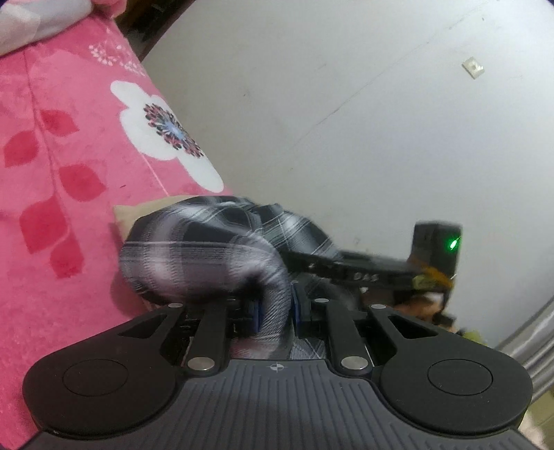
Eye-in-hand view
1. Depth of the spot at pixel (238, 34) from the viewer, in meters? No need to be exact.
0.99 metres
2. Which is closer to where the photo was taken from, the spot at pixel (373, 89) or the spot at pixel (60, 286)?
The spot at pixel (60, 286)
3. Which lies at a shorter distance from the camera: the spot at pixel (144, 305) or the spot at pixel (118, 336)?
The spot at pixel (118, 336)
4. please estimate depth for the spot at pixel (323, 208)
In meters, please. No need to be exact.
1.03 metres
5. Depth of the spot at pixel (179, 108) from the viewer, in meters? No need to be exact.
1.17 metres
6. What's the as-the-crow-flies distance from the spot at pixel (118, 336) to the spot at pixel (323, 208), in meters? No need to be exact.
1.00 metres
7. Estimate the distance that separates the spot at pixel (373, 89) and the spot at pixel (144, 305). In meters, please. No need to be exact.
1.03 metres
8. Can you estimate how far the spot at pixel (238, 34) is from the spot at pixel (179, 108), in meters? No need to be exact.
0.48 metres
